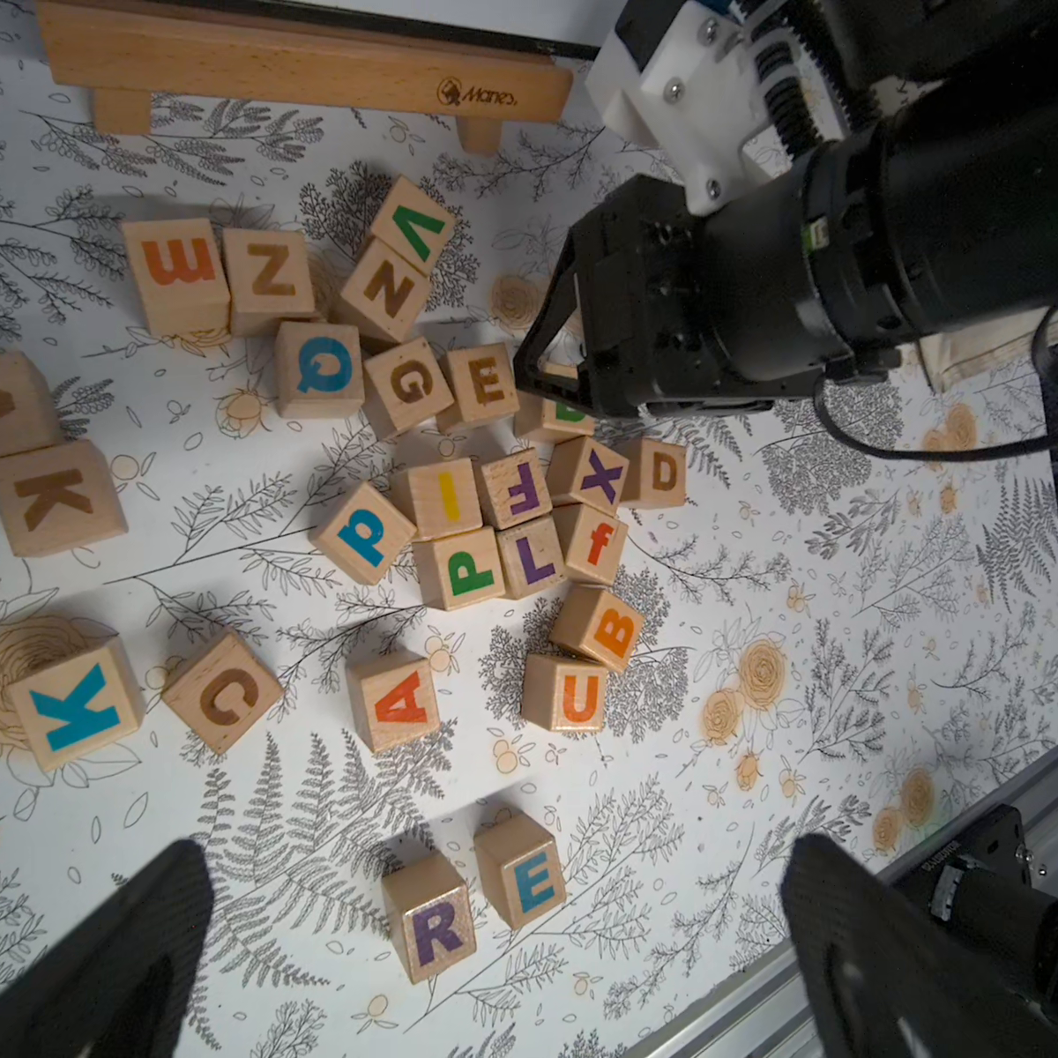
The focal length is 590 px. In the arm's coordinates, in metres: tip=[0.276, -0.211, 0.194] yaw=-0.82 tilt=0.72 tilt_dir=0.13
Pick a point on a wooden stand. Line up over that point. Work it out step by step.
Wooden stand: at (303, 63)
Where the gripper would land: (303, 691)
Error right in the image ≈ -0.017 m
Error up in the image ≈ 0.212 m
Image right, in the arm's axes = (cos(yaw), sin(yaw)) = (cos(-0.82), sin(-0.82)) = (0.682, -0.731)
Image up, in the arm's axes = (-sin(yaw), cos(yaw)) = (0.731, 0.682)
Move = error right · image right + error up · image up = -0.017 · (0.682, -0.731) + 0.212 · (0.731, 0.682) = (0.143, 0.157) m
Goal = tip + move = (0.276, -0.211) + (0.143, 0.157) = (0.419, -0.054) m
Length of the move = √(0.143² + 0.157²) = 0.212 m
Lined up before moving (within 0.02 m)? 0.212 ≥ 0.02, so no
